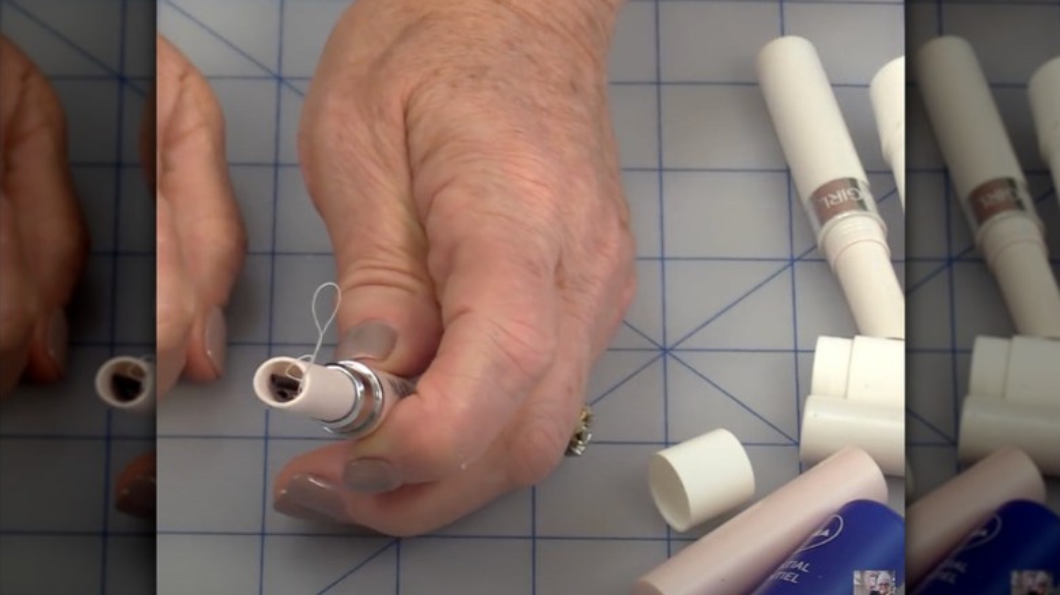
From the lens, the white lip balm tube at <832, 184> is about thirteen inches away.
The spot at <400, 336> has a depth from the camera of twelve inches.
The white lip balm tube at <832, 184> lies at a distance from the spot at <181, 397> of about five inches.
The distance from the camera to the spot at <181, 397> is thirteen inches.
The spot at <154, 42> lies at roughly twelve inches from the camera.
